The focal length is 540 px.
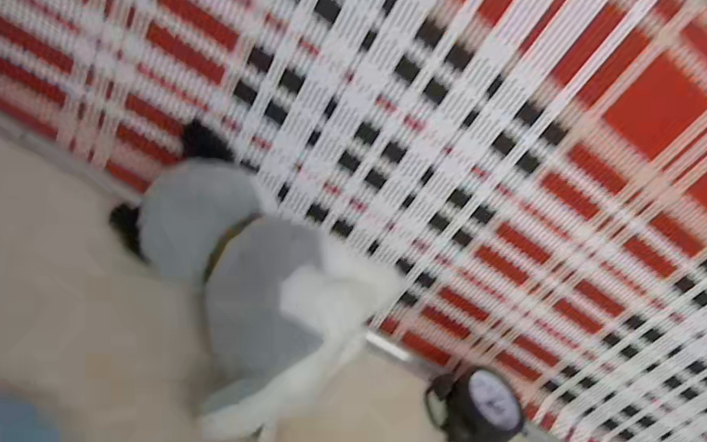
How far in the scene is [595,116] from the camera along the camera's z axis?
1.601 feet

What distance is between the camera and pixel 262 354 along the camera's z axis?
387 millimetres

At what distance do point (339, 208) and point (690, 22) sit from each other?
34.4cm

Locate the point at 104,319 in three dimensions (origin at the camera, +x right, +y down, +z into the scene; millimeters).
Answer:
(-193, 76, 438)

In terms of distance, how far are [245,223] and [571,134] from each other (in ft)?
0.989

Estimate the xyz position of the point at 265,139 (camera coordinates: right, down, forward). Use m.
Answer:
(-0.082, -0.068, 0.551)

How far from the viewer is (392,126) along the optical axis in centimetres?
52.6

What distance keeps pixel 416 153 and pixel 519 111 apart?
0.102 meters

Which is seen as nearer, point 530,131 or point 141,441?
point 141,441

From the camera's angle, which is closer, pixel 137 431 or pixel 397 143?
pixel 137 431

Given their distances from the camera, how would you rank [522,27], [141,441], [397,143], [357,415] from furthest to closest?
[397,143], [357,415], [522,27], [141,441]

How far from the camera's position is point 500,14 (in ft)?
1.513

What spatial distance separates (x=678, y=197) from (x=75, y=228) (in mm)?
553

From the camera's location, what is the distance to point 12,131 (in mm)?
546

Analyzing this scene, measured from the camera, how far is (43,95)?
1.822ft

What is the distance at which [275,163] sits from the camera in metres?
0.564

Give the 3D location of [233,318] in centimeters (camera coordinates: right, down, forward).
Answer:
(-8.7, 7.0, 40.3)

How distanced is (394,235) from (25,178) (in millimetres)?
338

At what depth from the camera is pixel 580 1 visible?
0.446 metres

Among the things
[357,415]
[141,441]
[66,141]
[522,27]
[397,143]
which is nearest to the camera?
[141,441]

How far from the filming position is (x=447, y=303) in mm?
623

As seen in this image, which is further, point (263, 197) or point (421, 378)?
point (421, 378)

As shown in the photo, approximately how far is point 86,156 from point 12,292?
19.9 centimetres
